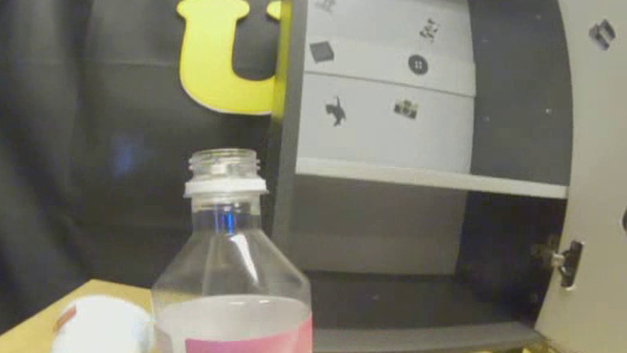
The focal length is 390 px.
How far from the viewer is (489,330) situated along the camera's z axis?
414mm

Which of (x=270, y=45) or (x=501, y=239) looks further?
(x=270, y=45)

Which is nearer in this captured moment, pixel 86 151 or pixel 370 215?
pixel 370 215

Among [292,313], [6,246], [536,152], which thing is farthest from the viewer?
[6,246]

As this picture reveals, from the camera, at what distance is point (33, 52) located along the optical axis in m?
0.711

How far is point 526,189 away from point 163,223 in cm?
71.1

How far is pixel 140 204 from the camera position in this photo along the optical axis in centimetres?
78.8

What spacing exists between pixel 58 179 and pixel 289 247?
569mm

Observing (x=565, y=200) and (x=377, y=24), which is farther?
(x=377, y=24)

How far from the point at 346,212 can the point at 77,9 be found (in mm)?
838

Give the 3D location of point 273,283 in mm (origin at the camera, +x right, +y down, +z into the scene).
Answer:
(-12, 38, 118)

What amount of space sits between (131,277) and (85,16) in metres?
0.743

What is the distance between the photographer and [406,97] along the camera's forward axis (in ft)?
2.215

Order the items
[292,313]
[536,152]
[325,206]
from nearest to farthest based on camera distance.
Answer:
[292,313] → [536,152] → [325,206]

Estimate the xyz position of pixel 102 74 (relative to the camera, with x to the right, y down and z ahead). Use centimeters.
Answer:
(-47.4, -27.3, 76.1)

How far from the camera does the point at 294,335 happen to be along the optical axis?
0.375 feet

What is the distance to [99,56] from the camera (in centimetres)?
76.0

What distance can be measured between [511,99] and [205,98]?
60.7cm

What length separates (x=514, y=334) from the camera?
1.317 ft

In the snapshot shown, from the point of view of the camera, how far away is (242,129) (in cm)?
81.8

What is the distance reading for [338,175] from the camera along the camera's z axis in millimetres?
358

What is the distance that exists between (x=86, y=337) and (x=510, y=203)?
24.26 inches

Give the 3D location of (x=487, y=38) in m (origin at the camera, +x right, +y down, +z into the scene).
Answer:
(0.338, -0.287, 0.634)
